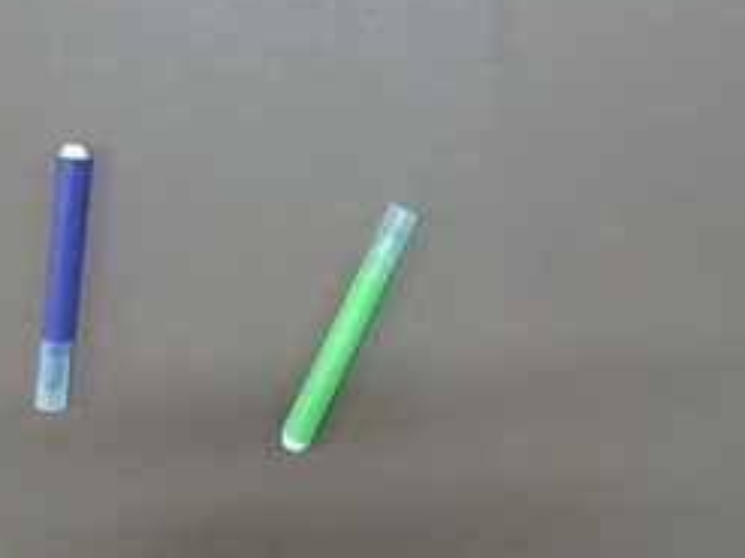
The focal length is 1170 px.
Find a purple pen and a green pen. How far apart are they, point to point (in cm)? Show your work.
Purple pen: at (73, 164), depth: about 56.6 cm
Green pen: at (354, 315), depth: about 57.3 cm
Offset across the image: about 15.4 cm
Depth offset = 57.3 - 56.6 = 0.7 cm
Distance = sqrt(offset across the image^2 + depth offset^2) = sqrt(15.4^2 + 0.7^2) = 15.4 cm
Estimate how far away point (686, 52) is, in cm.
56.7
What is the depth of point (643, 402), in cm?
58.2
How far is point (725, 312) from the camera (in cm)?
57.7
